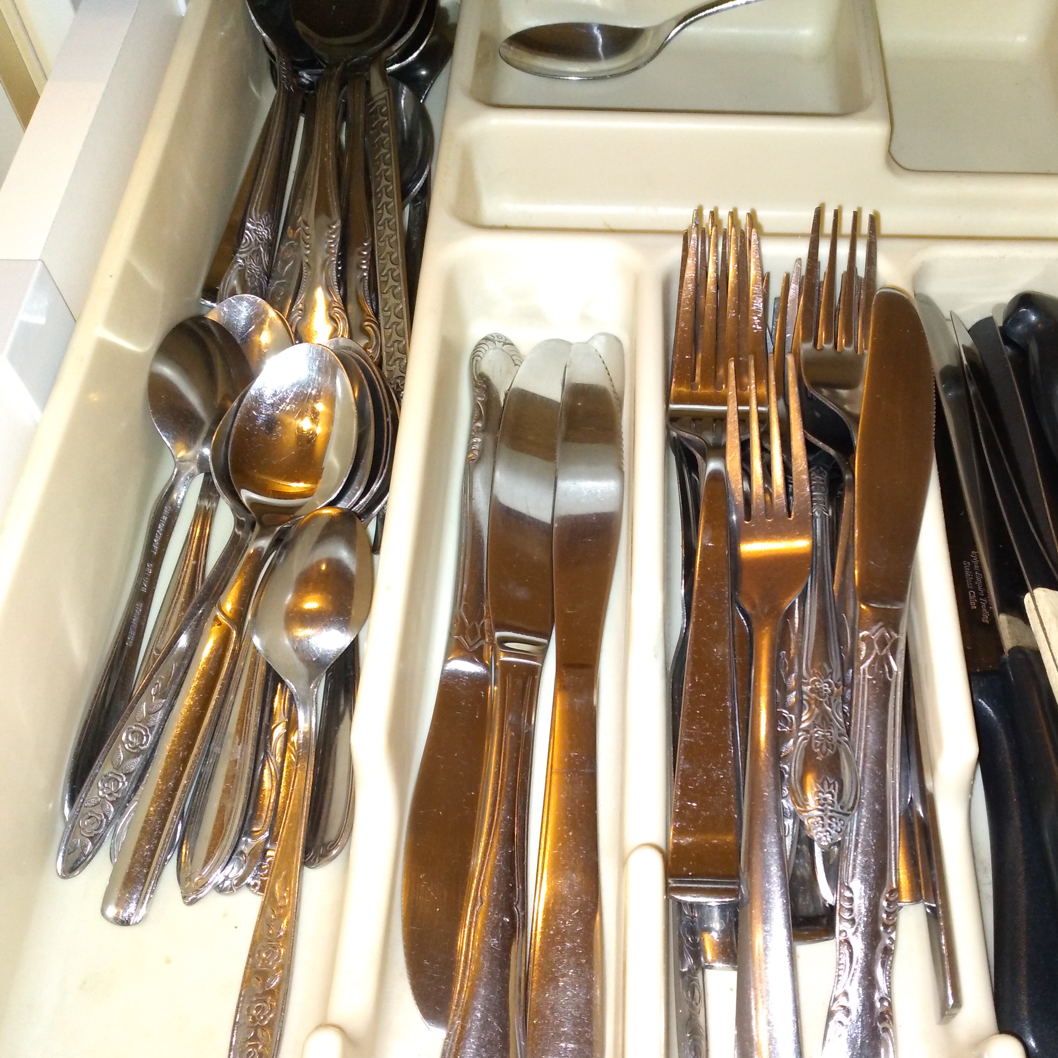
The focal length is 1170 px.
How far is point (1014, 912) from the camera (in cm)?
24.8
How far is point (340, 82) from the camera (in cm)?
38.1
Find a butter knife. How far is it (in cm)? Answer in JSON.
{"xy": [876, 713], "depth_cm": 25.6}
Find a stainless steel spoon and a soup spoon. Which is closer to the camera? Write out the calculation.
Stainless steel spoon: pixel (300, 656), depth ≈ 27.1 cm
Soup spoon: pixel (264, 496), depth ≈ 29.8 cm
Compare the depths: 27.1 < 29.8
Answer: stainless steel spoon
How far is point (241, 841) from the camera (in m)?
0.264
